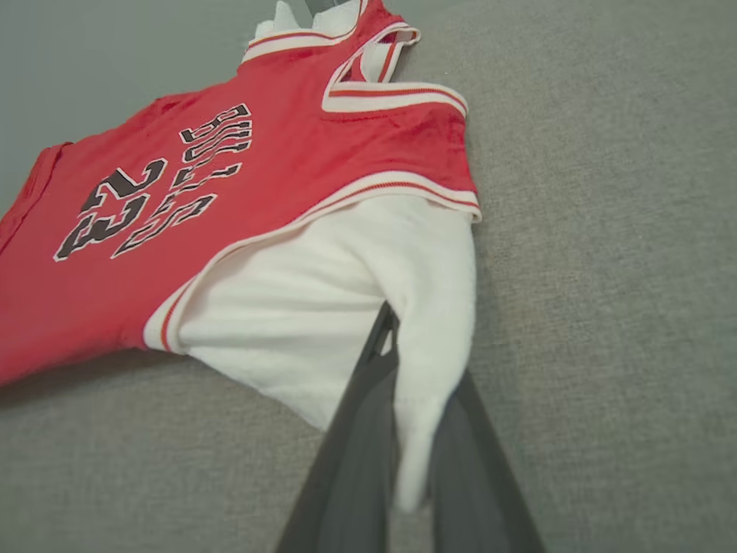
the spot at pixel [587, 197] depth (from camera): 6.1 inches
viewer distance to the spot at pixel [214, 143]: 10.6 inches
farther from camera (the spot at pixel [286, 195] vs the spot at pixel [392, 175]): the spot at pixel [286, 195]
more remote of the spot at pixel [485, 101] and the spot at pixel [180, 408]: the spot at pixel [485, 101]
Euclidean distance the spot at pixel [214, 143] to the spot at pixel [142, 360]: 6.1 inches
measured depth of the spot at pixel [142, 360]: 7.6 inches
